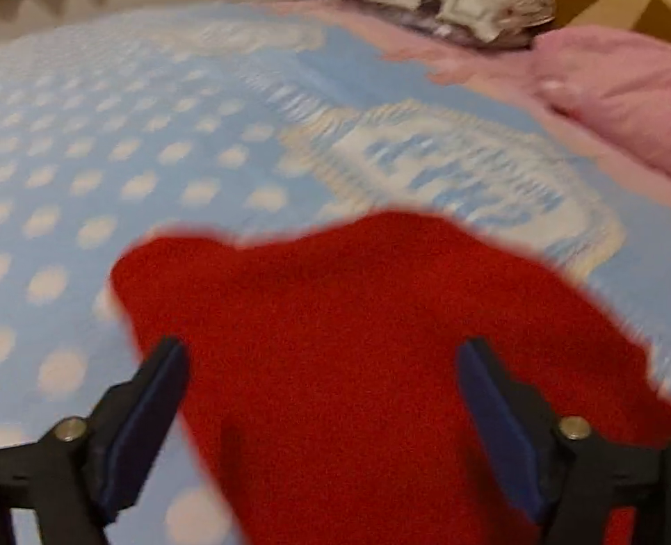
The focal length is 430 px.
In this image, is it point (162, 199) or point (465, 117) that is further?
point (465, 117)

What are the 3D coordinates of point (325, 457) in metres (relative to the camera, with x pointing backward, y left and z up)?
(-0.160, 0.004, -0.074)

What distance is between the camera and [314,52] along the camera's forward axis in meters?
0.657

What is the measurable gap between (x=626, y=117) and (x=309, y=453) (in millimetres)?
649

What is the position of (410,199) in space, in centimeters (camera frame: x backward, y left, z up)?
(-36.4, -6.6, 6.3)

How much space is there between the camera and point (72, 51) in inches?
24.83

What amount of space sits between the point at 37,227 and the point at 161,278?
0.496 ft

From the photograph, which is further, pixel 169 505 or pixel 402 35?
pixel 402 35

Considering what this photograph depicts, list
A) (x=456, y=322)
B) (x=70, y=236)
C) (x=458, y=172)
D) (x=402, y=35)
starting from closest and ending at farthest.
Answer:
1. (x=456, y=322)
2. (x=70, y=236)
3. (x=458, y=172)
4. (x=402, y=35)

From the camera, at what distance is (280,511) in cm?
14.4

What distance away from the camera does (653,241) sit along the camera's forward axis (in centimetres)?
35.5

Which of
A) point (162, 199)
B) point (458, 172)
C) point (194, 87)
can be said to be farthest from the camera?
point (194, 87)

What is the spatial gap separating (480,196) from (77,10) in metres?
1.930

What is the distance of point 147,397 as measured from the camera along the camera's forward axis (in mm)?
86

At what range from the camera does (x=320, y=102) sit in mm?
491

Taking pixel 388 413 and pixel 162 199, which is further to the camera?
pixel 162 199

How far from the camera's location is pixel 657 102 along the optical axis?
0.479 meters

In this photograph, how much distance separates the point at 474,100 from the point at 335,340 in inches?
20.29

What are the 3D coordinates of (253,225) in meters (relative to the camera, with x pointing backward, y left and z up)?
(-0.311, 0.061, 0.034)

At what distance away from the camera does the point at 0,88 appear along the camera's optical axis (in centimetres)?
47.0

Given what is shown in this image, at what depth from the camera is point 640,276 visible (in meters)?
0.313

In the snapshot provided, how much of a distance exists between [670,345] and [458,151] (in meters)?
0.299

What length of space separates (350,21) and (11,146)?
826 millimetres
